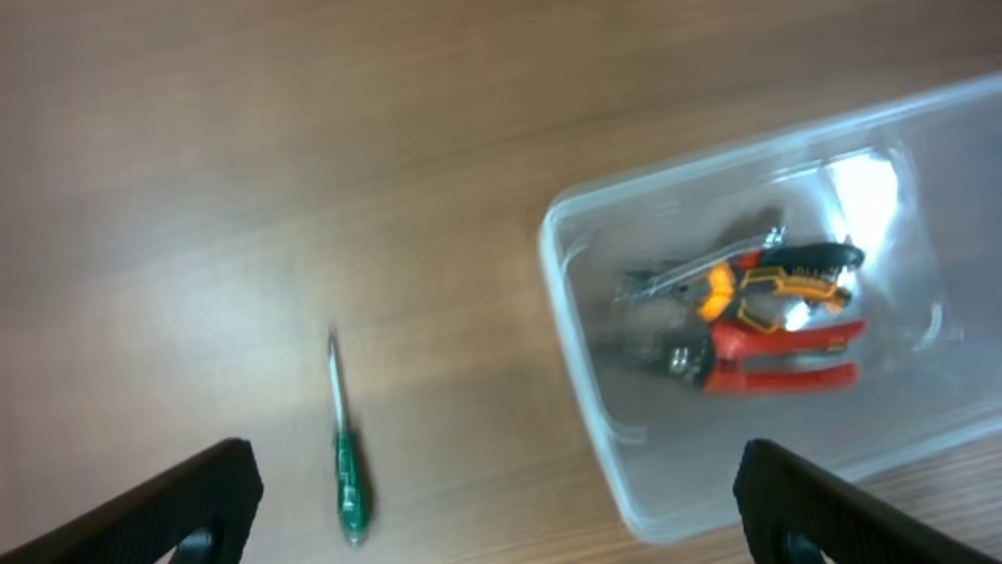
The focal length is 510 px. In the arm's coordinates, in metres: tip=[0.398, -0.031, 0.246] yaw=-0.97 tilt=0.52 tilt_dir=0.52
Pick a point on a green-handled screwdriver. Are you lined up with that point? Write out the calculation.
Green-handled screwdriver: pixel (353, 500)
Spot straight below the gripper: (484, 356)
Gap right in the image ~ -0.084 m
Gap up in the image ~ -0.091 m
Image right, in the arm's axes = (cos(yaw), sin(yaw)) = (cos(-0.97), sin(-0.97)) = (0.565, -0.825)
Image up, in the arm's axes = (-sin(yaw), cos(yaw)) = (0.825, 0.565)
Move = gap right * image right + gap up * image up = -0.084 * (0.565, -0.825) + (-0.091) * (0.825, 0.565) = (-0.123, 0.018) m
Goal = tip + move = (0.398, -0.031) + (-0.123, 0.018) = (0.275, -0.013) m
Distance to move = sqrt((-0.123)**2 + 0.018**2) = 0.124 m
Lined up (within 0.02 m)? 0.124 >= 0.02, so no
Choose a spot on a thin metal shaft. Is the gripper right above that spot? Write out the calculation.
Thin metal shaft: pixel (332, 336)
Spot straight below the gripper: (484, 356)
Gap right in the image ~ -0.104 m
Gap up in the image ~ 0.014 m
Image right, in the arm's axes = (cos(yaw), sin(yaw)) = (cos(-0.97), sin(-0.97)) = (0.565, -0.825)
Image up, in the arm's axes = (-sin(yaw), cos(yaw)) = (0.825, 0.565)
Move = gap right * image right + gap up * image up = -0.104 * (0.565, -0.825) + 0.014 * (0.825, 0.565) = (-0.047, 0.094) m
Goal = tip + move = (0.398, -0.031) + (-0.047, 0.094) = (0.351, 0.063) m
Distance to move = sqrt((-0.047)**2 + 0.094**2) = 0.105 m
Lined up (within 0.02 m)? 0.105 >= 0.02, so no
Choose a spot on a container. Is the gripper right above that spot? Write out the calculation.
Container: pixel (879, 179)
Spot straight below the gripper: (484, 356)
Gap right in the image ~ 0.293 m
Gap up in the image ~ 0.131 m
Image right, in the arm's axes = (cos(yaw), sin(yaw)) = (cos(-0.97), sin(-0.97)) = (0.565, -0.825)
Image up, in the arm's axes = (-sin(yaw), cos(yaw)) = (0.825, 0.565)
Move = gap right * image right + gap up * image up = 0.293 * (0.565, -0.825) + 0.131 * (0.825, 0.565) = (0.274, -0.168) m
Goal = tip + move = (0.398, -0.031) + (0.274, -0.168) = (0.672, -0.199) m
Distance to move = sqrt(0.274**2 + (-0.168)**2) = 0.321 m
Lined up (within 0.02 m)? 0.321 >= 0.02, so no
